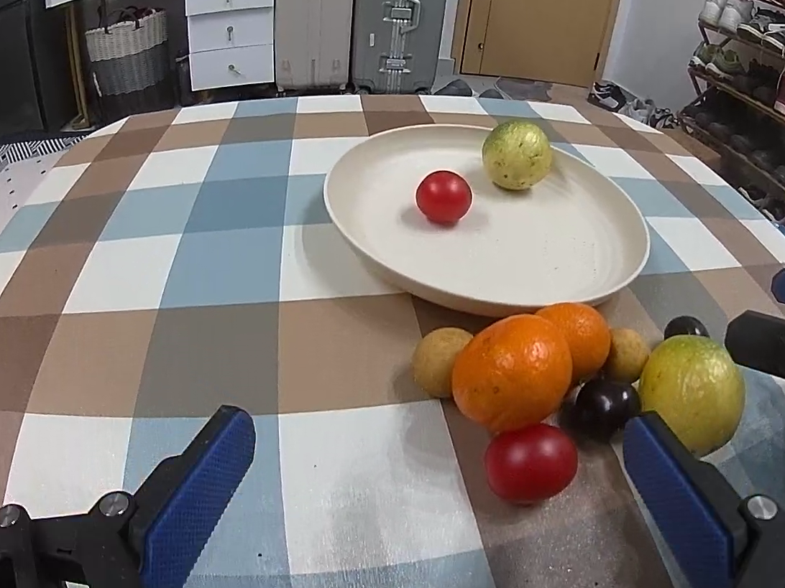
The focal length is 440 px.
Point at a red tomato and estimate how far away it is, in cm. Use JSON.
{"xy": [443, 197], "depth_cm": 29.5}
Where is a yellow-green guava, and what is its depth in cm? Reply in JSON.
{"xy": [516, 154], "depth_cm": 33.1}
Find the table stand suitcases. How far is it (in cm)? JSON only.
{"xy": [403, 8], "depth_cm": 155.4}
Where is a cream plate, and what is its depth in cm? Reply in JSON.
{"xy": [594, 257], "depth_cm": 29.9}
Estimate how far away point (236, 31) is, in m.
1.494
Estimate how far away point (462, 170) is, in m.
0.366
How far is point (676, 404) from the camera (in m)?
0.154
